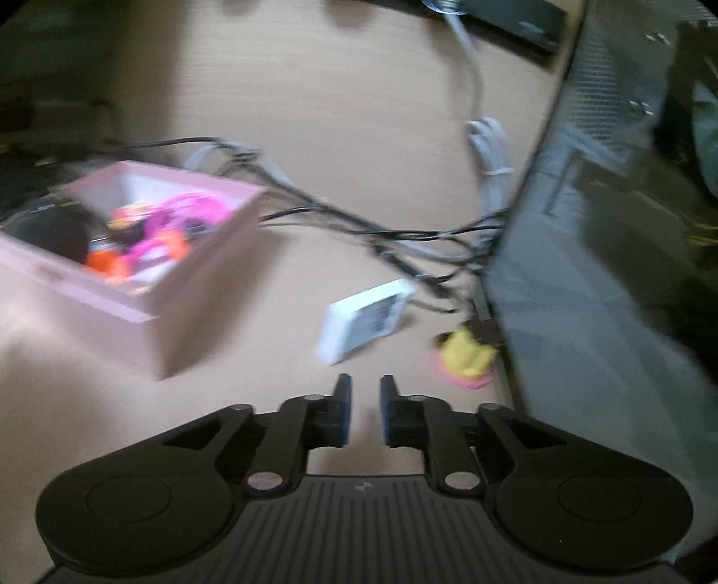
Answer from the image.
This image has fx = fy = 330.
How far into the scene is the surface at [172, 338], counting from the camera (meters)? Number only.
0.19

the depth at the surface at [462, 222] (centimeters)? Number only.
41

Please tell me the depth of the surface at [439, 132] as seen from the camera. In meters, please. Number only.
0.35

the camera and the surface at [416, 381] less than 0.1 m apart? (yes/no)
no

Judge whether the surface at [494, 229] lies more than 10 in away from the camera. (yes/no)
yes

